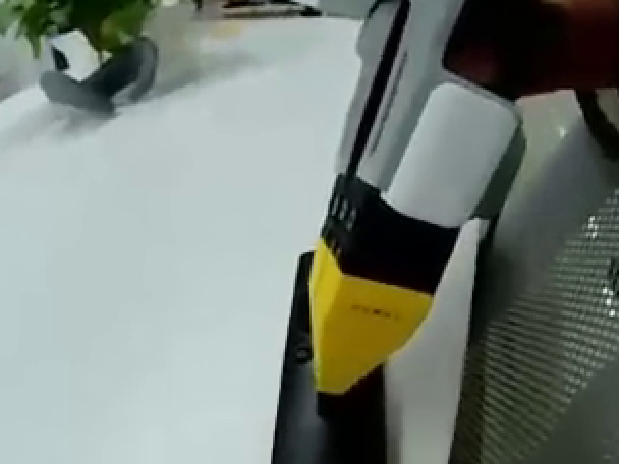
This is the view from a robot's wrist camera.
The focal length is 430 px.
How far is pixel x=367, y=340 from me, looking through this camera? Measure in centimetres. 10.8 centimetres
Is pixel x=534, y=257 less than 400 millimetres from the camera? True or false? True
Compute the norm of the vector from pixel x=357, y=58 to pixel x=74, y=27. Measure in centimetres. 45.0 centimetres
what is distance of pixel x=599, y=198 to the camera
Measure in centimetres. 16.5 centimetres
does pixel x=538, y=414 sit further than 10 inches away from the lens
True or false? False
